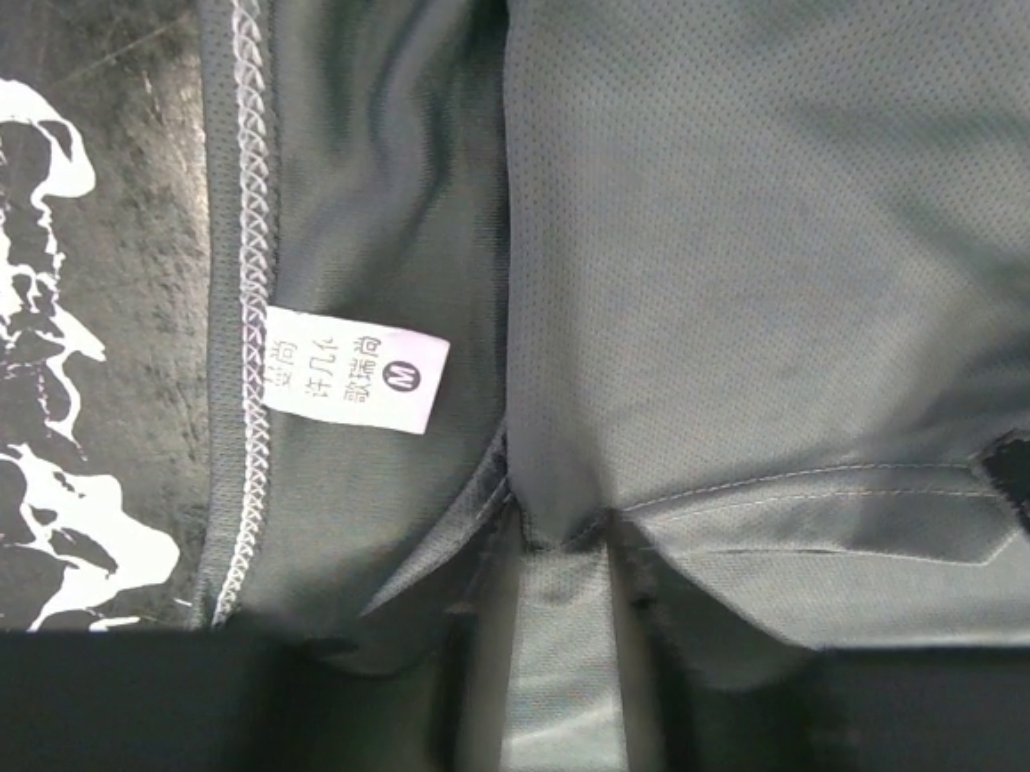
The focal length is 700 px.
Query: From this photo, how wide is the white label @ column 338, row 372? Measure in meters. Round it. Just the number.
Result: 0.03
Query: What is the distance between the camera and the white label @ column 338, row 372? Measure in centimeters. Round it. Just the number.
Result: 13
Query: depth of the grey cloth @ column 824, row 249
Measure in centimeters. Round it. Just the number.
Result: 13
